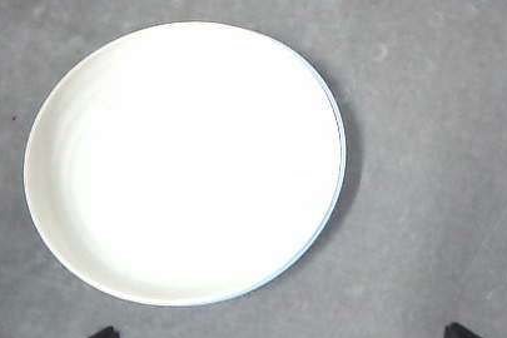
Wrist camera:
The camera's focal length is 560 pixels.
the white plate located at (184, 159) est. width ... 21.1 cm
